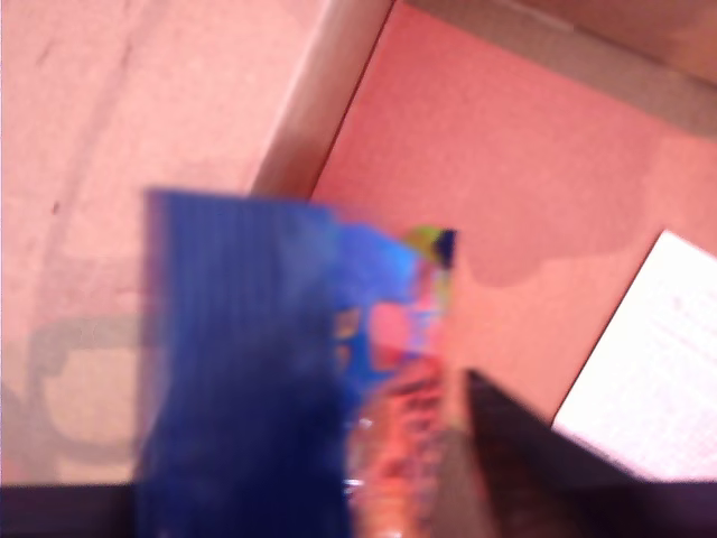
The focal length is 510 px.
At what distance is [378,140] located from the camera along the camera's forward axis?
0.573ft

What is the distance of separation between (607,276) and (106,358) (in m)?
0.16

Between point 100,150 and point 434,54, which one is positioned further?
point 434,54

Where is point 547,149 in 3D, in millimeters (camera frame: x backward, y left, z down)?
(-174, -62, -43)

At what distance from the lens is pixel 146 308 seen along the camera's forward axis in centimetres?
11.5

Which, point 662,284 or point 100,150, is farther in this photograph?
point 662,284

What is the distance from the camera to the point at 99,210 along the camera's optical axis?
11.4 cm

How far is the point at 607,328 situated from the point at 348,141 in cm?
11.1

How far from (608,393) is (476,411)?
0.267ft

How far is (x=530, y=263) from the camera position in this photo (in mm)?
178

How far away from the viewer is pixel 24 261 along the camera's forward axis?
0.375 ft

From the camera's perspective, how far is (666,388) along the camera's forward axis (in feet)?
0.58

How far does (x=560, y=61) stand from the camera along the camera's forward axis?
0.17m

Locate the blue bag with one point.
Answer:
[248,359]

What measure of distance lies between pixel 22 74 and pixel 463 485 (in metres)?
0.18

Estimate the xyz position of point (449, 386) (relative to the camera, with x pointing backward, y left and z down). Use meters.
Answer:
(-0.180, -0.030, 0.039)

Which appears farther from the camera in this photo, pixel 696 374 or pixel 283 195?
pixel 696 374

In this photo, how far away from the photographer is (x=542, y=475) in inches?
3.57
